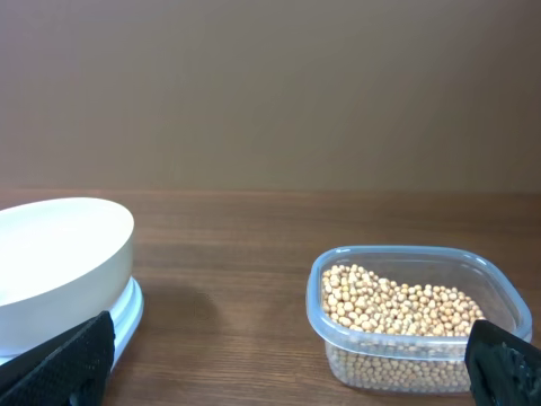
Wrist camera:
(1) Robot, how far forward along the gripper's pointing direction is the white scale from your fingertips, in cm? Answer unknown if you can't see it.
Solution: Approximately 18.7 cm.
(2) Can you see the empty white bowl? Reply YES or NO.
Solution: YES.
